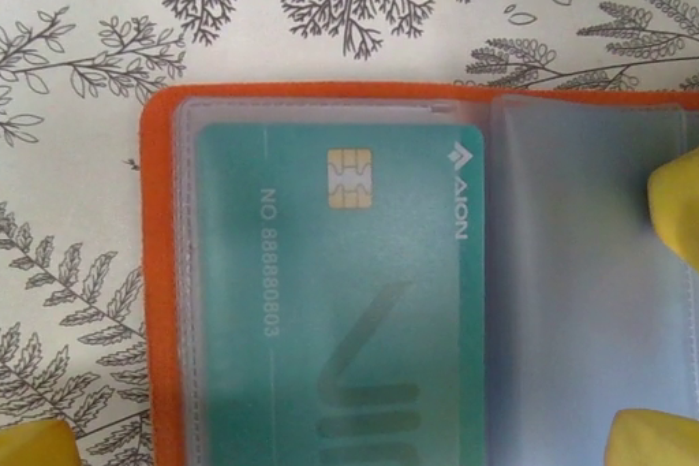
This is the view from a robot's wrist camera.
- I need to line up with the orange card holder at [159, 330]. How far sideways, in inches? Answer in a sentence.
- The lateral shift required before the jaws line up with the orange card holder at [159, 330] is 1.4 inches to the left.
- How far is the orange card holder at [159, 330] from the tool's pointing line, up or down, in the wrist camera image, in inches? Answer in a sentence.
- In the end effector frame, the vertical misalignment between the approach axis and the orange card holder at [159, 330] is 0.4 inches up.
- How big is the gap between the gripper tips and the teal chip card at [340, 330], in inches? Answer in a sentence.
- The teal chip card at [340, 330] lies roughly 0.8 inches from the fingertips.
